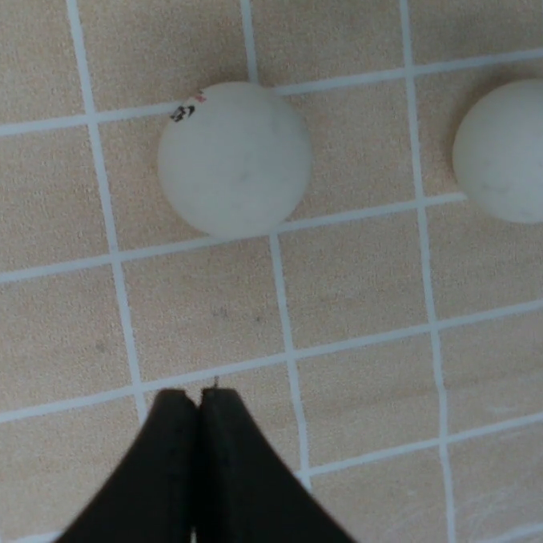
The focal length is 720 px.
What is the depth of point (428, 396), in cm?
23.0
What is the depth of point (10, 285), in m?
0.199
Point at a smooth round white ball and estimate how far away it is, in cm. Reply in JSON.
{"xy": [234, 145], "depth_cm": 16.9}
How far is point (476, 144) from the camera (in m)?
0.197
